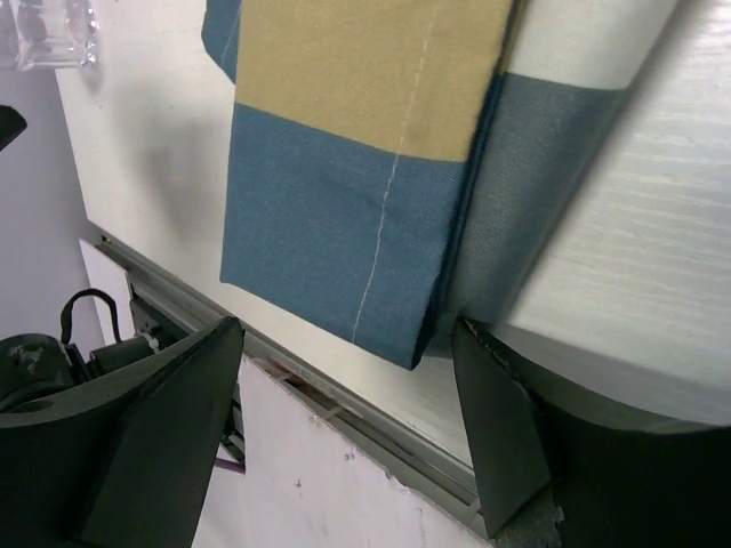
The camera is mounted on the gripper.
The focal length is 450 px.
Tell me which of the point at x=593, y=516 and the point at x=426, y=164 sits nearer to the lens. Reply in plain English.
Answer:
The point at x=593, y=516 is nearer the lens.
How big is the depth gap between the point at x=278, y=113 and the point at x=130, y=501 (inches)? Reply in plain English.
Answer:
Around 3 inches, I think.
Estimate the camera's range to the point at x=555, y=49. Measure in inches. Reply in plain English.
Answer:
Estimated at 5 inches.
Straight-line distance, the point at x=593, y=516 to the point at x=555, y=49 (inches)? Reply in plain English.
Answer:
Roughly 4 inches.
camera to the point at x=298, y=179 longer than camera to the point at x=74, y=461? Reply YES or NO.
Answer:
YES
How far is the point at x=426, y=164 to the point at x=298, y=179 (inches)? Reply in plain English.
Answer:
Around 2 inches, point to point.
